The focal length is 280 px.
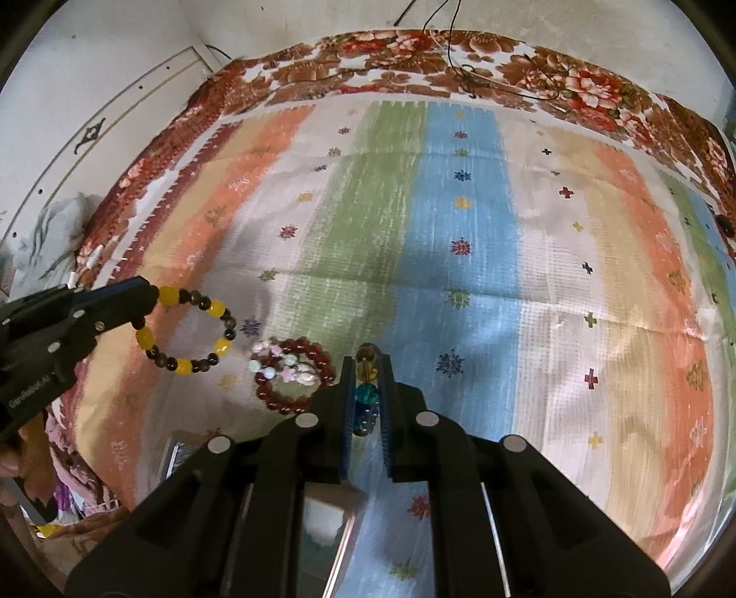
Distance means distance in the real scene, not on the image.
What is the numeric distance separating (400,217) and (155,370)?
0.326m

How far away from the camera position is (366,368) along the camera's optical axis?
12.3 cm

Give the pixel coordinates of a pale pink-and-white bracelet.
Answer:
(280, 368)

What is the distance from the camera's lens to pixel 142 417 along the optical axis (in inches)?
8.44

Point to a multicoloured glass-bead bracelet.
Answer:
(366, 391)

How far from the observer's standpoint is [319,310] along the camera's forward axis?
25.9 cm

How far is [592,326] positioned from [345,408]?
0.254 meters

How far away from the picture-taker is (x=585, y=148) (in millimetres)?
333

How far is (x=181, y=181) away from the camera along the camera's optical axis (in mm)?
433

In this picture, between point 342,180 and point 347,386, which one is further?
point 342,180

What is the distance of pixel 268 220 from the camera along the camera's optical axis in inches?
12.81

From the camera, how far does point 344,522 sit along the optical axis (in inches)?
4.69

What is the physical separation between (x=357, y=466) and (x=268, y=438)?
155 millimetres

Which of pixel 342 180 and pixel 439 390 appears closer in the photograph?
pixel 439 390

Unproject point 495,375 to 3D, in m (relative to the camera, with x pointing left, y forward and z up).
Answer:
(-0.103, 0.207, -0.063)

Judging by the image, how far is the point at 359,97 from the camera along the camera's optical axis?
0.464 m

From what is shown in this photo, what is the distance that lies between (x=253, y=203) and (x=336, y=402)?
1.104 feet

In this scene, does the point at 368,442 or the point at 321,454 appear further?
the point at 368,442

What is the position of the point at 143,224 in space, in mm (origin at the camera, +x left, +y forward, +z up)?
(421, 393, 138)

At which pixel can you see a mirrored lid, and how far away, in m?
(321,520), 0.166 m
